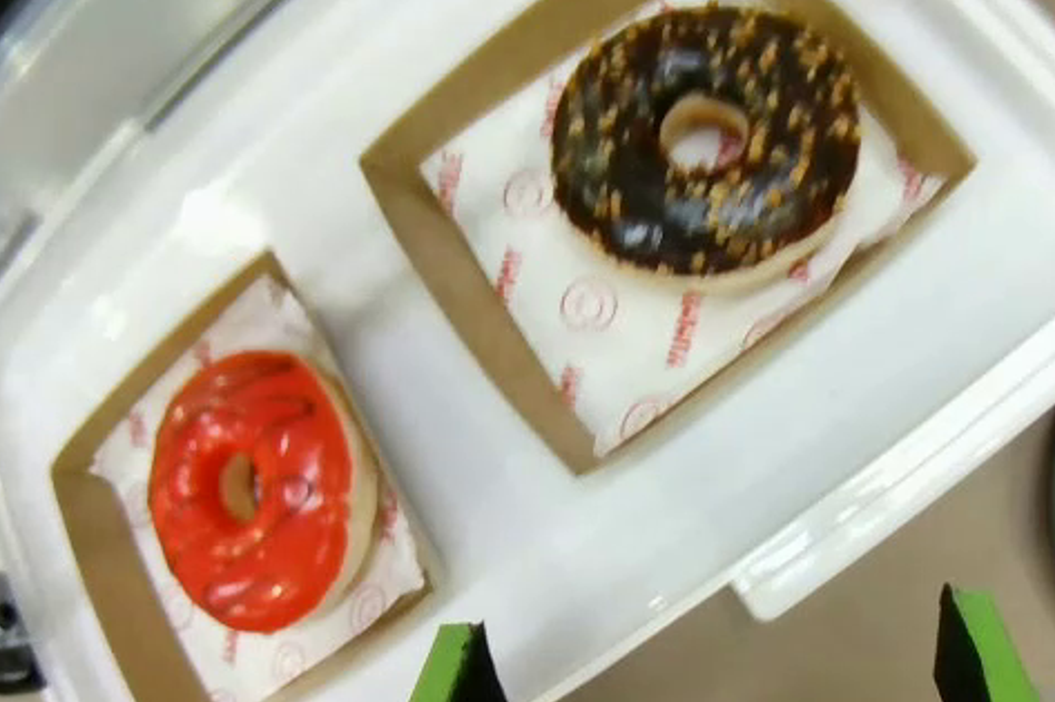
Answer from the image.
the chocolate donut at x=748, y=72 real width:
8.8 cm
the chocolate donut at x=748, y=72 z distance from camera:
22.0 cm
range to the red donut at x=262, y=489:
23.1 cm
